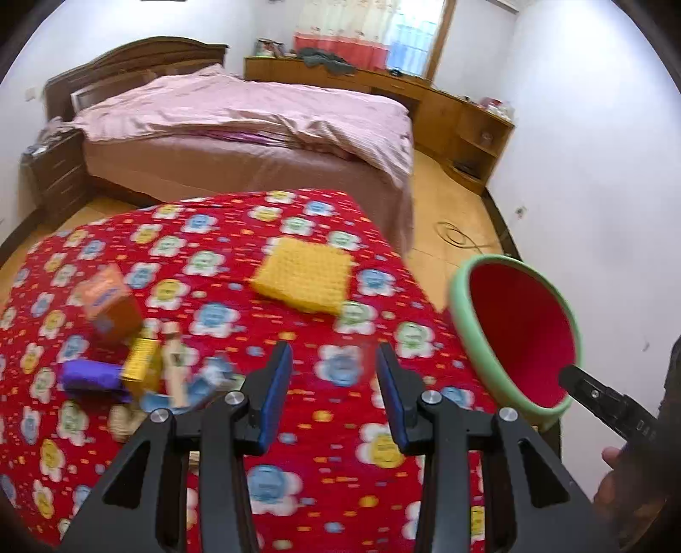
1. Pixel (x=174, y=355) and pixel (x=187, y=120): how much farther off is the second one (m)? Tell me briefly.
0.649 meters behind.
2. Find the depth of pixel (x=171, y=119). Use m. Tell me briefly.
0.831 meters from the camera.
3. Range to pixel (x=449, y=429) (m)? Tell me briefly.
0.061 meters from the camera.
4. i need the depth for pixel (x=168, y=198)
Use m. Tell me briefly.
It's about 0.972 meters away.
5. Measure how far pixel (x=171, y=119) and pixel (x=174, y=355) are from each other. Use m. Tell me briefly.
I get 1.201 meters.
